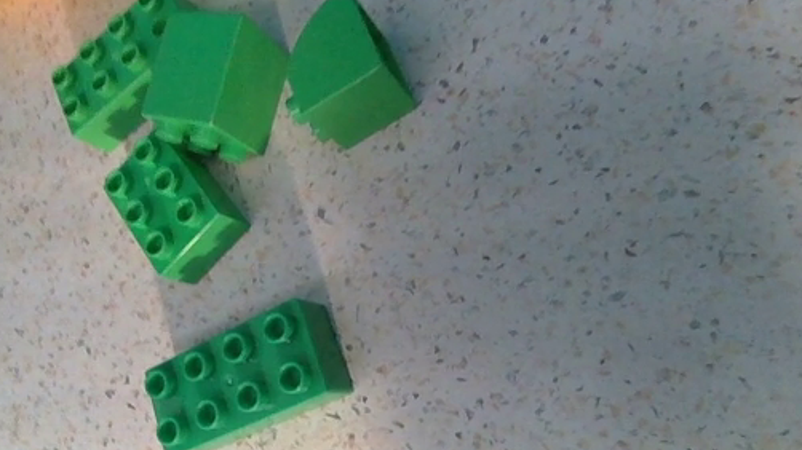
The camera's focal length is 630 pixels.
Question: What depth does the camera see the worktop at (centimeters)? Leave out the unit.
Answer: 17.7

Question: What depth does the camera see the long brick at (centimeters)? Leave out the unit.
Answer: 19.6

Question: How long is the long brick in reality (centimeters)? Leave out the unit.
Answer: 6.6

